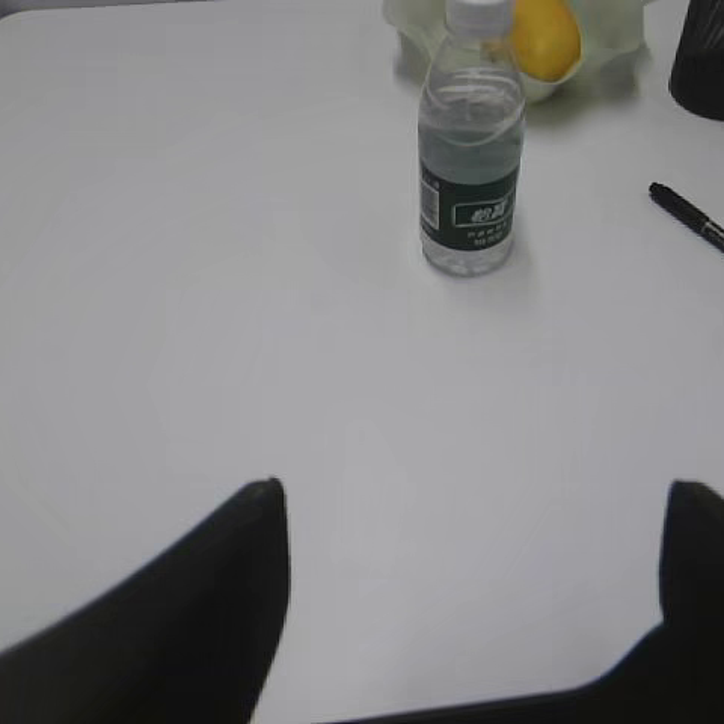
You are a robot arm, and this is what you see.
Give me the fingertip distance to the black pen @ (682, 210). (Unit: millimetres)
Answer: 423mm
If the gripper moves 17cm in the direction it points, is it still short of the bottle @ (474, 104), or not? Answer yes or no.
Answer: Yes
